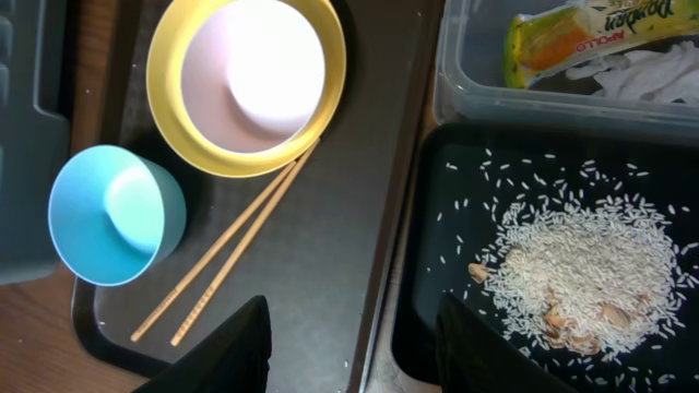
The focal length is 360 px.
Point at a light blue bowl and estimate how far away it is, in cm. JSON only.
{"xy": [117, 211], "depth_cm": 35.2}
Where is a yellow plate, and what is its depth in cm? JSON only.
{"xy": [180, 28], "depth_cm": 32.1}
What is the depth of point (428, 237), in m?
0.290
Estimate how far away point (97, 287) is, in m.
0.362
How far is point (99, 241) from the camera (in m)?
0.337
